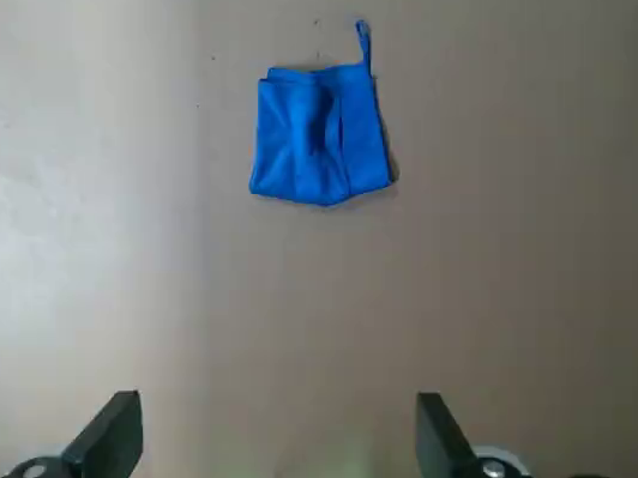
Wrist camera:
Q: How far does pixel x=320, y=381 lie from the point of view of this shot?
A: 24.6 in
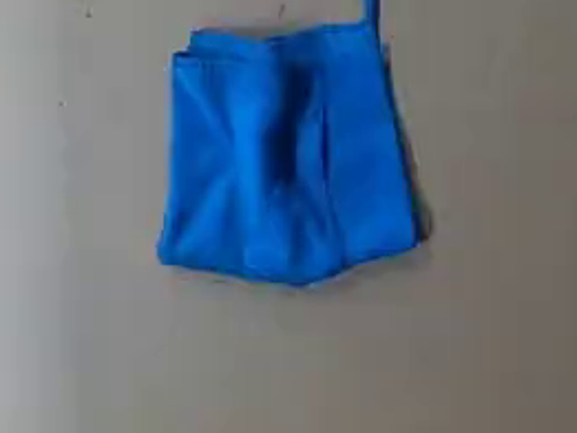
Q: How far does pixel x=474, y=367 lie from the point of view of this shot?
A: 22.4 in
